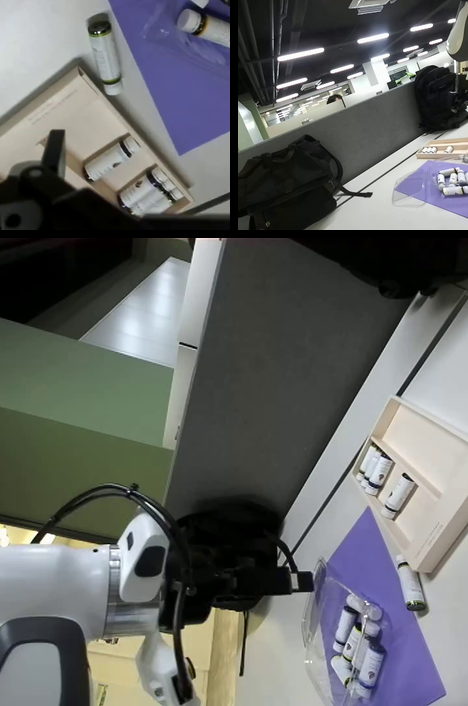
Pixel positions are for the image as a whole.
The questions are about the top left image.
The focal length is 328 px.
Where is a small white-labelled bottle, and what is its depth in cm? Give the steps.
Position in the image: (105, 56)
Opposite edges: (95, 14), (115, 95)
Size in pixels = √((115 - 95)² + (95 - 14)²) = 83 px
Actual size ≈ 8.8 cm
Distance from the camera = focal length × actual size / size in pixels = 328 × 8.8 / 83 = 34.8 cm
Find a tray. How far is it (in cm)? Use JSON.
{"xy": [61, 116], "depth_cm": 35.7}
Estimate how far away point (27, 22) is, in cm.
32.4
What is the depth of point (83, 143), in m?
0.418
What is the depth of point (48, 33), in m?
0.334
